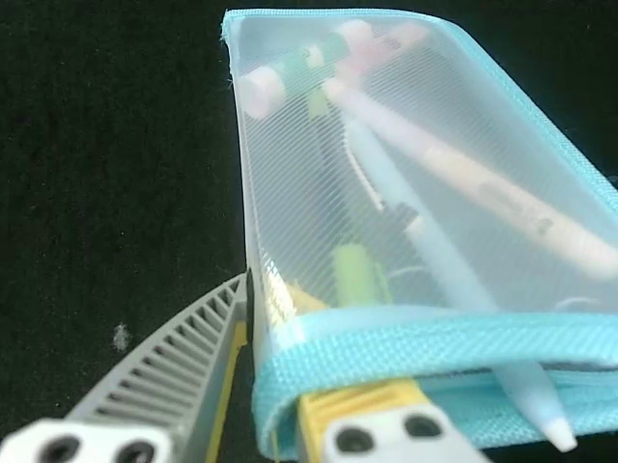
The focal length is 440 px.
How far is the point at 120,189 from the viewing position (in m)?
0.232

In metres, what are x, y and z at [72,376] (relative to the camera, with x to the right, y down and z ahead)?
(-0.110, 0.073, 0.214)

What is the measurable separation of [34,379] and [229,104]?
0.170m

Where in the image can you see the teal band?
[406,338]

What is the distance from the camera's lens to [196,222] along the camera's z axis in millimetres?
230

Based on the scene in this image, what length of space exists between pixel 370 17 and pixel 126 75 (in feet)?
0.455

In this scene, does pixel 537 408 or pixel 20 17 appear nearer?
pixel 537 408

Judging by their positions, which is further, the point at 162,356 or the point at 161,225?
the point at 161,225

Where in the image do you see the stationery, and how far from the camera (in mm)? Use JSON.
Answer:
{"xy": [463, 177], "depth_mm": 188}

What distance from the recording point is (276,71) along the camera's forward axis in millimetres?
224

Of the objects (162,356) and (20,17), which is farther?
(20,17)

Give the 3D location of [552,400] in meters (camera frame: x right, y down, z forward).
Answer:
(0.063, 0.043, 0.109)

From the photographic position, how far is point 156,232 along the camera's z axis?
22.8 cm

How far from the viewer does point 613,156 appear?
243 millimetres

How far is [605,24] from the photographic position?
256 mm

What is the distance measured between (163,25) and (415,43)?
0.463 feet

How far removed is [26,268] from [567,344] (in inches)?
9.21

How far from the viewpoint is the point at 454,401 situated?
0.364 feet

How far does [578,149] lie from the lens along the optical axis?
243mm

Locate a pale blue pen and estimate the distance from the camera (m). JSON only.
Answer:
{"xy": [552, 426], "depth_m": 0.109}
